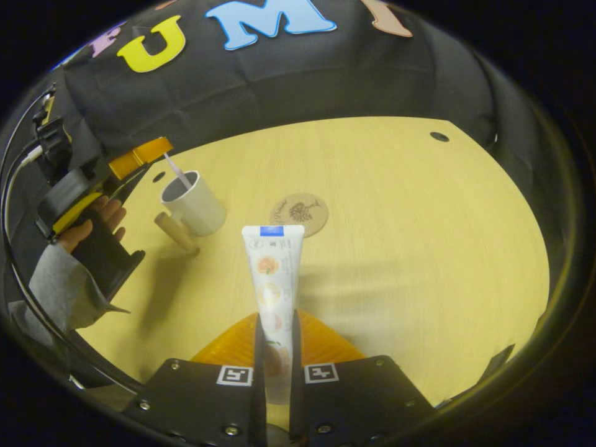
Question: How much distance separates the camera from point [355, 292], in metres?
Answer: approx. 0.234 metres

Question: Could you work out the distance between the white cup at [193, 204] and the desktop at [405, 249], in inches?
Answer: approx. 13.0 inches

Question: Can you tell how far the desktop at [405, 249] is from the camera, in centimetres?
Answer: approx. 25.4 centimetres

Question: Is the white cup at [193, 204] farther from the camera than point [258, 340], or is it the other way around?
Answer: the white cup at [193, 204]

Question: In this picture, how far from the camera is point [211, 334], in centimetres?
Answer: approx. 22.1 centimetres

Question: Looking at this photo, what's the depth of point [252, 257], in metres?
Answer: approx. 0.109 metres

